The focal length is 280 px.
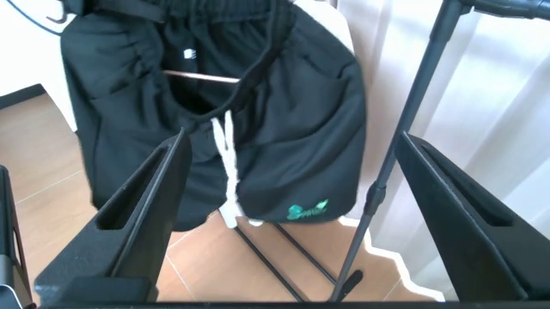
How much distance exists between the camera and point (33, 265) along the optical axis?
49.17 inches
